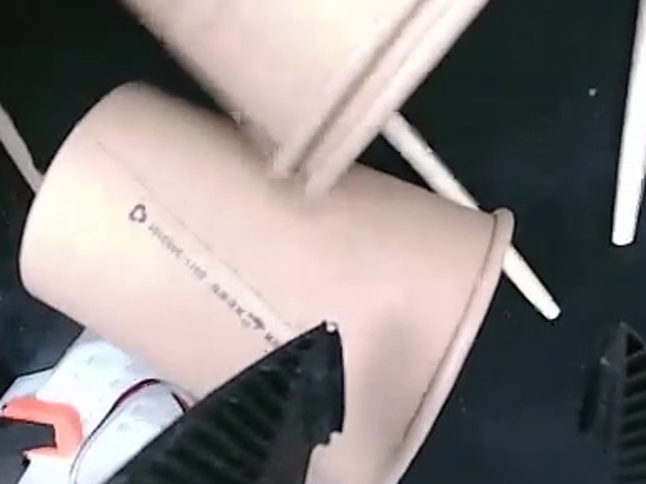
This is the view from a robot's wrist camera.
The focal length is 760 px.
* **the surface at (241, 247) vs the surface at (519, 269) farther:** surface at (519, 269)
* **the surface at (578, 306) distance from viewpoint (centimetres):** 20.0
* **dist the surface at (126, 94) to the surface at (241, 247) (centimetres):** 4.6
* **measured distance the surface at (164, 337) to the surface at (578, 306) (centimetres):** 10.8
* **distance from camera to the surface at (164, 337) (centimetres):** 16.8
